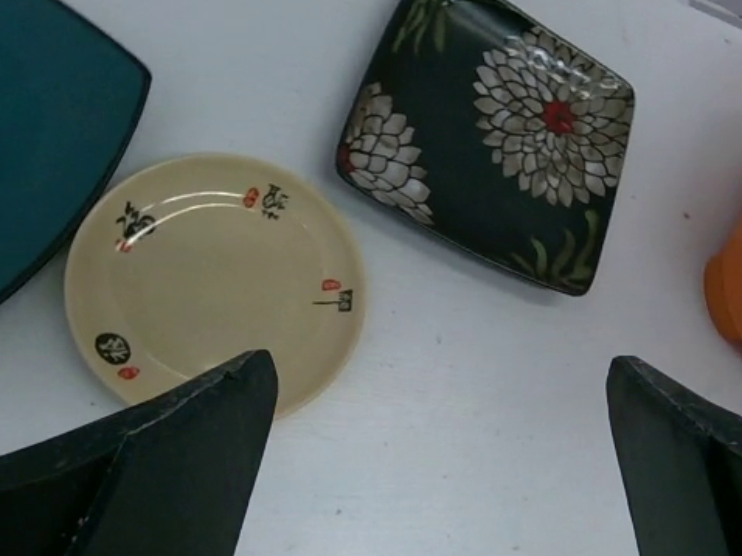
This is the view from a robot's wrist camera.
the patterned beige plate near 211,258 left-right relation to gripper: Left
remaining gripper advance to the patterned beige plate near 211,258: 14.8 centimeters
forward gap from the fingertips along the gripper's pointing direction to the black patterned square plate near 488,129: 28.2 centimeters
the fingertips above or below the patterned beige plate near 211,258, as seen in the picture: Below
